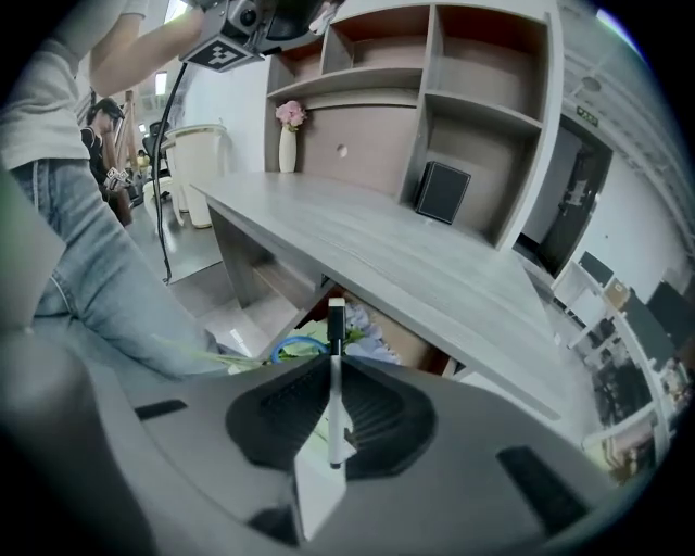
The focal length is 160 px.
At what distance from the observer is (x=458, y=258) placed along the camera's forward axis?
0.185 metres

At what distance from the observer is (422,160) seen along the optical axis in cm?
36.2

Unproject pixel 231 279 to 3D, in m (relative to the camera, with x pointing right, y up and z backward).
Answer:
(-0.586, -0.007, -0.780)

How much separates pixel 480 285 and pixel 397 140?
49.2cm

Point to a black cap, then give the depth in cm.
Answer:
[337, 319], 11.9 cm

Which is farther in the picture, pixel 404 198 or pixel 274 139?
pixel 274 139

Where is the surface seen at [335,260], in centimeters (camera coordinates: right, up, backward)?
(-0.6, 1.6, -14.4)

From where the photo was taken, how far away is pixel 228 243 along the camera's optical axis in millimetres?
670

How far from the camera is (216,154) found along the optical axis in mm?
1021

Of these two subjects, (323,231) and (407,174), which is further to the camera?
(407,174)

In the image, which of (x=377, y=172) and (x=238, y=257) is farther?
(x=238, y=257)

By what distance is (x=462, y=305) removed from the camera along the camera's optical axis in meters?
0.120

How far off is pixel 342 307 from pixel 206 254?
1175 mm

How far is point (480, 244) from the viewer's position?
255mm

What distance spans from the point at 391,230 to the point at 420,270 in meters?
0.090

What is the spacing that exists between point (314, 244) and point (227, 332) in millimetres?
1015

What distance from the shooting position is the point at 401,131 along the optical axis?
376 millimetres

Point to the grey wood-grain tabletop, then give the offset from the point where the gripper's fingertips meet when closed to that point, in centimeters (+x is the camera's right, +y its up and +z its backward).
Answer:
[413, 260], offset (8.2, 7.2, -5.7)

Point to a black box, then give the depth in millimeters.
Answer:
(444, 190), 281 millimeters

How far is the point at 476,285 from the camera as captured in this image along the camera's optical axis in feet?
0.479

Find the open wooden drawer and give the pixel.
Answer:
(407, 340)
